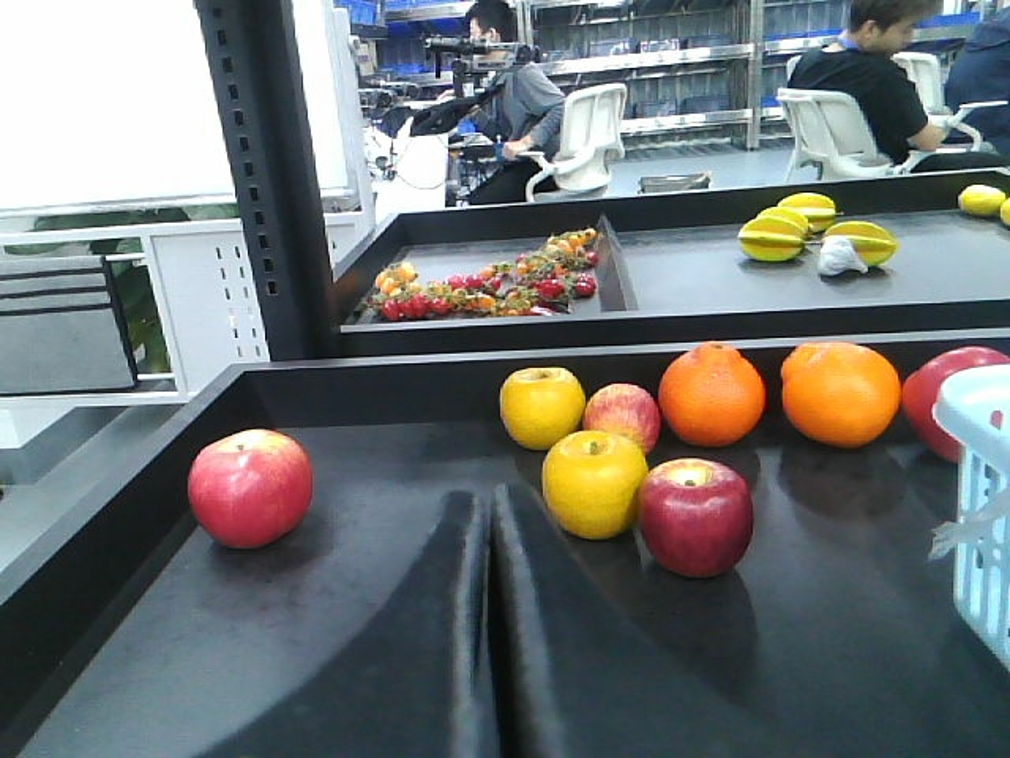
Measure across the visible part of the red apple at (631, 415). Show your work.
Real size ≈ 6.6 cm
Endpoints: (590, 399), (659, 426)
Apparent size = √((659 - 590)² + (426 - 399)²) = 74 px
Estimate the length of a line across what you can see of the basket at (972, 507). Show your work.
Real size ≈ 15.3 cm
Endpoints: (972, 368), (972, 629)
Apparent size = 629 - 368 = 261 px
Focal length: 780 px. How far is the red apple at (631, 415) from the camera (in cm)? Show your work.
Depth = focal length × real size / apparent size = 780 × 6.6 / 74 = 69.6 cm
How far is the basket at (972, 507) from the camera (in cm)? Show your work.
Depth = focal length × real size / apparent size = 780 × 15.3 / 261 = 45.7 cm
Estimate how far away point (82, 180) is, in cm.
162.0
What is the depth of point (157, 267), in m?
1.607
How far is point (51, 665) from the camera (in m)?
0.520
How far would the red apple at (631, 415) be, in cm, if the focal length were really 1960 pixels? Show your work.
Depth = focal length × real size / apparent size = 1960 × 6.6 / 74 = 174.8 cm
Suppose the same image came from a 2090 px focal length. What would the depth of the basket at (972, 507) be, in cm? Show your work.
Depth = focal length × real size / apparent size = 2090 × 15.3 / 261 = 122.5 cm
